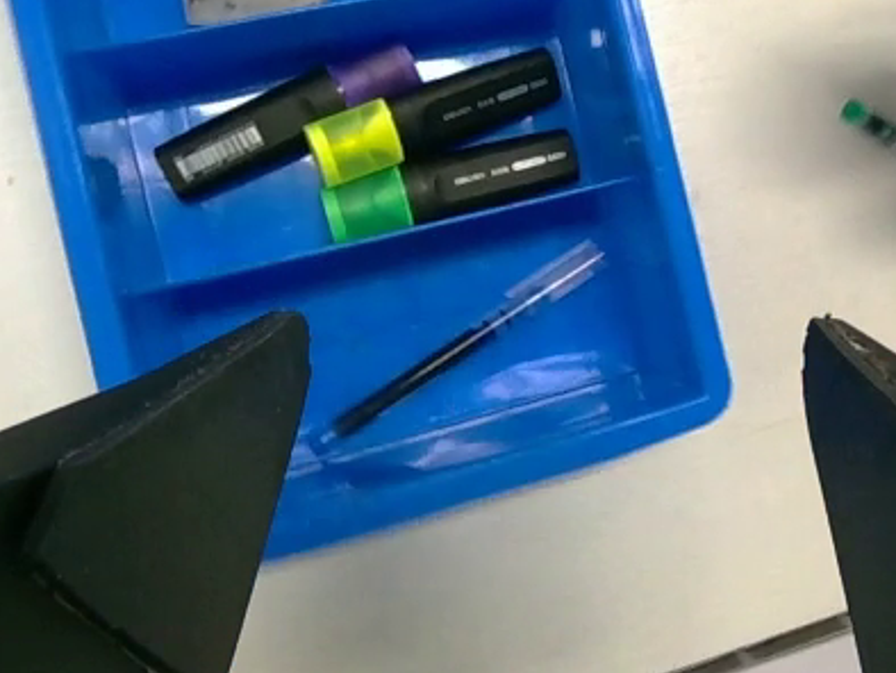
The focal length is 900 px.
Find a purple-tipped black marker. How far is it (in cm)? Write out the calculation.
Position in the image: (249, 139)
Edges: (169, 179), (412, 61)
Apparent size = √((412 − 169)² + (179 − 61)²) = 270 px
True size ≈ 10.4 cm
Depth = focal length × true size ÷ apparent size = 900 × 10.4 ÷ 270 = 34.7 cm
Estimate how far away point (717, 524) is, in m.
0.403
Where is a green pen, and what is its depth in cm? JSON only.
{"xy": [860, 117], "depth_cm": 42.7}
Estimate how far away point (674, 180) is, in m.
0.316
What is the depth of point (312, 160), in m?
0.365
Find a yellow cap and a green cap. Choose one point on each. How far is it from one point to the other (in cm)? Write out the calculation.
Yellow cap: pixel (355, 144), depth ≈ 34.5 cm
Green cap: pixel (364, 208), depth ≈ 35.3 cm
Offset across the image ≈ 2.4 cm
Depth offset = 35.3 − 34.5 = 0.8 cm
Total distance = √(offset across the image² + depth offset²) = √(2.4² + 0.8²) = 2.5 cm
